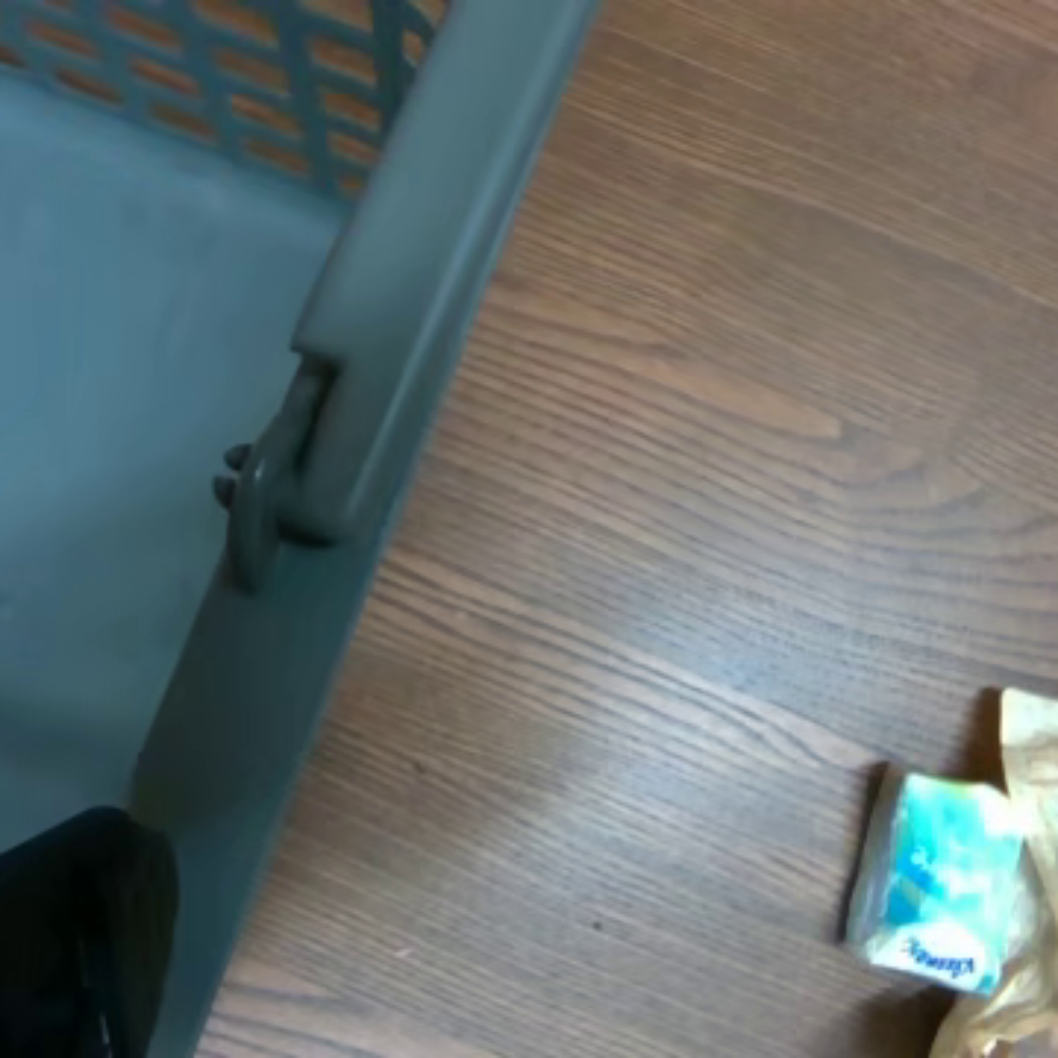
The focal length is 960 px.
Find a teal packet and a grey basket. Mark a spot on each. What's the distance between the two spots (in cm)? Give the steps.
Teal packet: pixel (938, 865), depth ≈ 35.2 cm
Grey basket: pixel (30, 204), depth ≈ 34.8 cm
Offset in the image plane ≈ 41.5 cm
Depth offset = 35.2 − 34.8 = 0.4 cm
Distance = √(offset in the image plane² + depth offset²) = √(41.5² + 0.4²) = 41.5 cm
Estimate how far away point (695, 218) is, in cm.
41.0
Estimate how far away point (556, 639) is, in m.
0.38
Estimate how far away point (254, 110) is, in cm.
32.0
